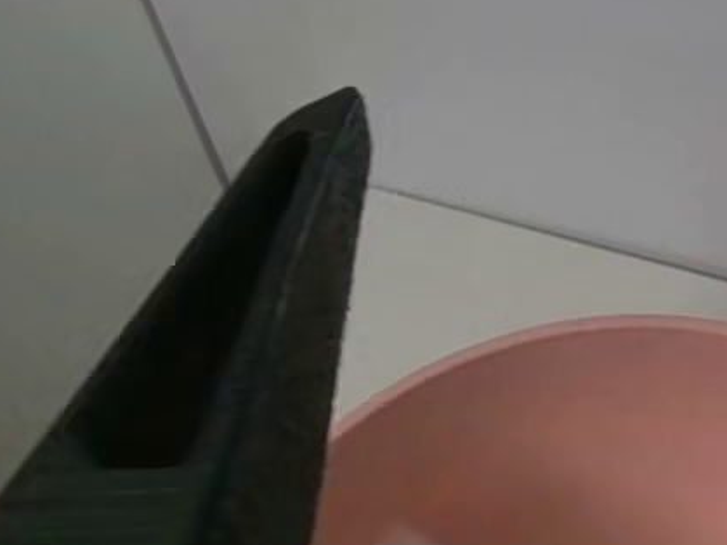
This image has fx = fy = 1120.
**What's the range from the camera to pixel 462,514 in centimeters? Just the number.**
23.2

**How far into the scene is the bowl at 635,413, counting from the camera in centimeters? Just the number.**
22.4

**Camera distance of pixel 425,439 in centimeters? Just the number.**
22.1

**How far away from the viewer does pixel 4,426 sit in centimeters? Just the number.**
72.1

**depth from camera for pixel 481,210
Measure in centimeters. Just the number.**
33.0

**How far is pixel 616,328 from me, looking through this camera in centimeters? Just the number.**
21.3

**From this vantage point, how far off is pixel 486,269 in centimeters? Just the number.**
32.0

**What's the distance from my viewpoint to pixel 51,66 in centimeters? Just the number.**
36.7

